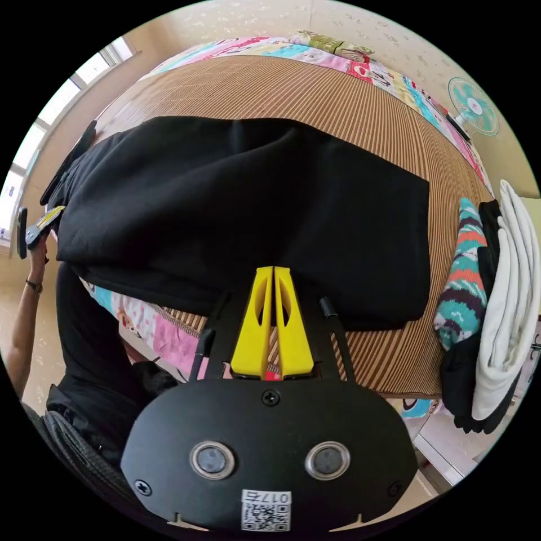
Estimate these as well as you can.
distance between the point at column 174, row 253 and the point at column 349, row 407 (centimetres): 17.4
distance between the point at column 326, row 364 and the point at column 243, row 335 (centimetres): 4.1
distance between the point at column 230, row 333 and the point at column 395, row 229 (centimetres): 19.6
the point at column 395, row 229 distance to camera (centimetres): 14.4
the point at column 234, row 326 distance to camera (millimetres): 77
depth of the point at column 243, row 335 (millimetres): 72
